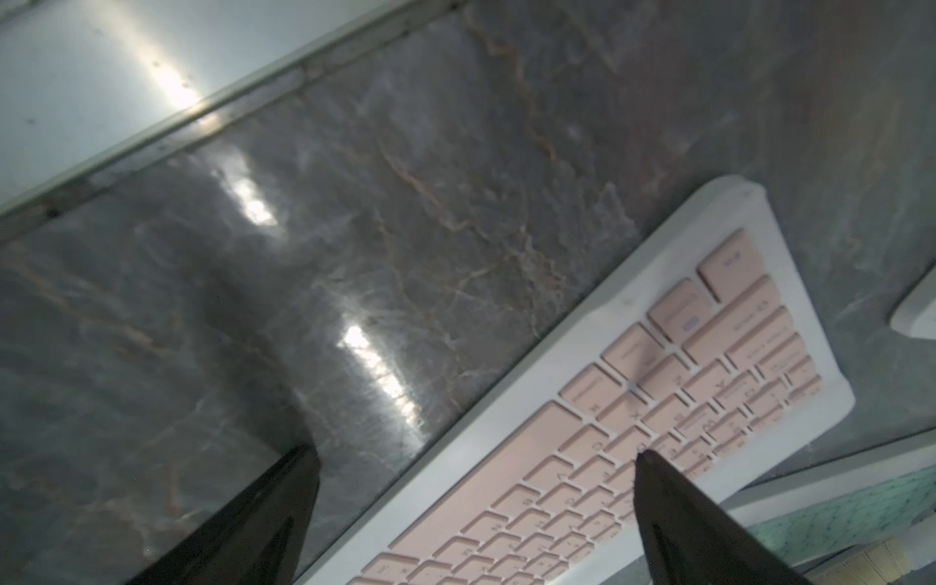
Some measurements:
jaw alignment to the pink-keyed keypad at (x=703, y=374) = 2.9 inches to the right, 0.6 inches up
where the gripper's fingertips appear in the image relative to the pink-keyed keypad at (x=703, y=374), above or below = below
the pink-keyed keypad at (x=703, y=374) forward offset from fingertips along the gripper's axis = 0.8 inches
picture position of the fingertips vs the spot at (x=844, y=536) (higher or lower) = higher
